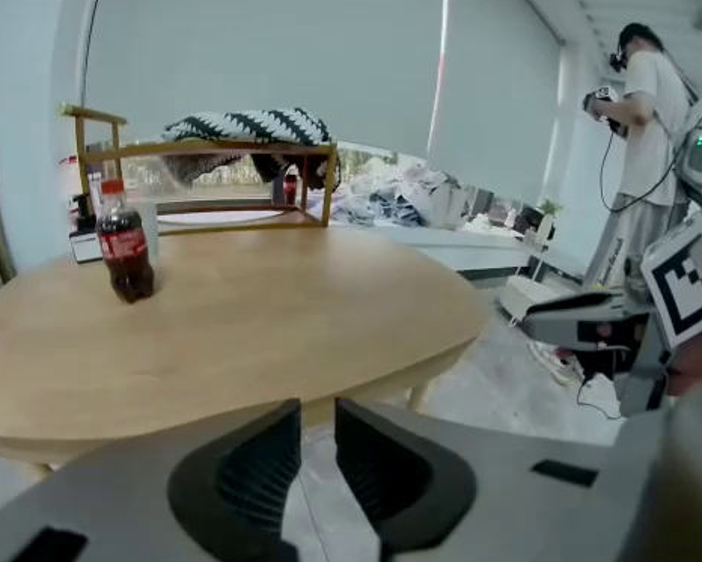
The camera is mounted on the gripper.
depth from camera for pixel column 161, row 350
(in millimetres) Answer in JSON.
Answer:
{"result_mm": 180}
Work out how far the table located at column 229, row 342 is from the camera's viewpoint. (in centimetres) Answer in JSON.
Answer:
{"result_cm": 21.4}
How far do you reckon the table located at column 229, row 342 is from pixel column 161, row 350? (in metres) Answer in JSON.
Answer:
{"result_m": 0.074}
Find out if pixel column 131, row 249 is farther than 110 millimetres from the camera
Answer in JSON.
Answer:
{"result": true}
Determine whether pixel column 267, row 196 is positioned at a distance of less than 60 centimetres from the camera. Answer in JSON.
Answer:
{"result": false}
